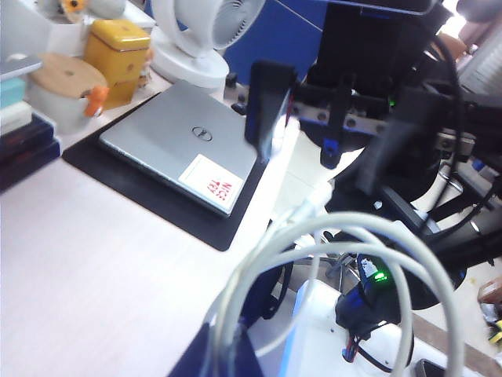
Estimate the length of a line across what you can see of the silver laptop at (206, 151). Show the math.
Actual size ≈ 22.7 cm
Opposite edges: (138, 109), (247, 176)
Apparent size = sqrt((247 - 138)^2 + (176 - 109)^2) = 128 px
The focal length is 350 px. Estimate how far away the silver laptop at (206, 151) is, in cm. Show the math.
Depth = focal length * actual size / apparent size = 350 * 22.7 / 128 = 62.1 cm
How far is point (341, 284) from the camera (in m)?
1.535
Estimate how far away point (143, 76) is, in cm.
67.2
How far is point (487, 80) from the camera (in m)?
4.243
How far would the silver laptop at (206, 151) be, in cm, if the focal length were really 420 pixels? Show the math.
Depth = focal length * actual size / apparent size = 420 * 22.7 / 128 = 74.5 cm
